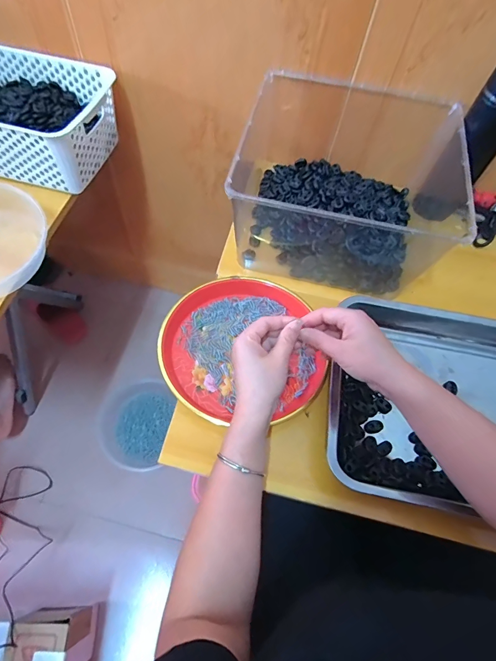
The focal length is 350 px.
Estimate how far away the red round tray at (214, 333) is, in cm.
47.9
